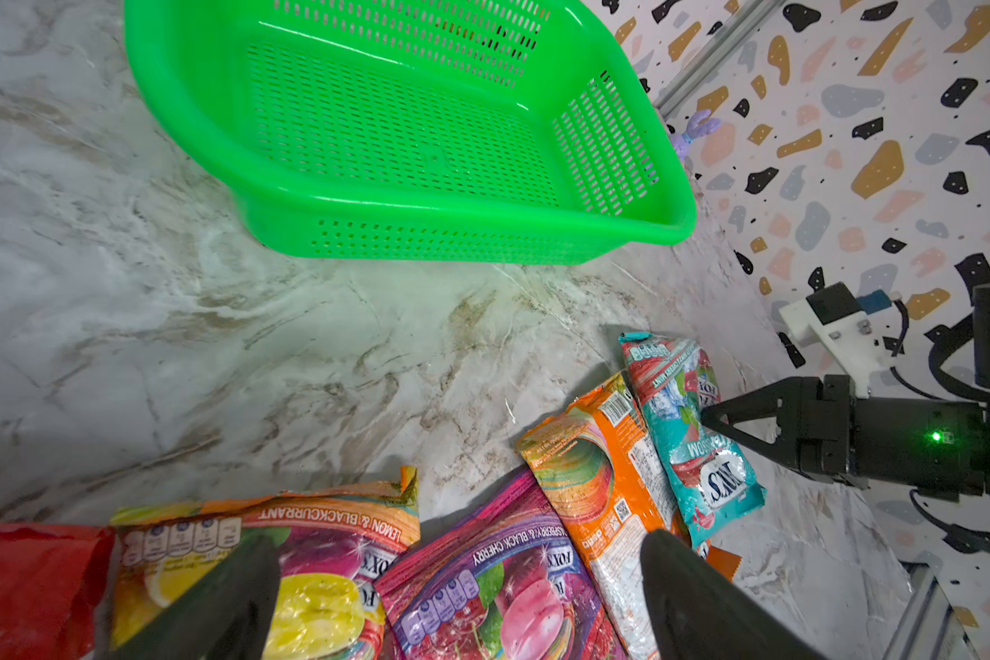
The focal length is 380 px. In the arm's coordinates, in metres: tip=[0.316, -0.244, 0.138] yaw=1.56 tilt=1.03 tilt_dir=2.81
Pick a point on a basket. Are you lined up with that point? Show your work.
Basket: at (451, 214)
Going straight down, the gripper lands at: (360, 551)
Gap right in the image ≈ 0.011 m
Gap up in the image ≈ 0.140 m
Image right, in the arm's axes = (cos(yaw), sin(yaw)) = (cos(1.56), sin(1.56)) = (0.011, 1.000)
Image up, in the arm's axes = (-sin(yaw), cos(yaw)) = (-1.000, 0.011)
Move = gap right × image right + gap up × image up = 0.011 × (0.011, 1.000) + 0.140 × (-1.000, 0.011) = (-0.140, 0.013) m
Target = tip + move = (0.316, -0.244) + (-0.140, 0.013) = (0.176, -0.231) m
Length of the move = √((-0.140)² + 0.013²) = 0.141 m
Lined up (within 0.02 m)? 0.141 ≥ 0.02, so no
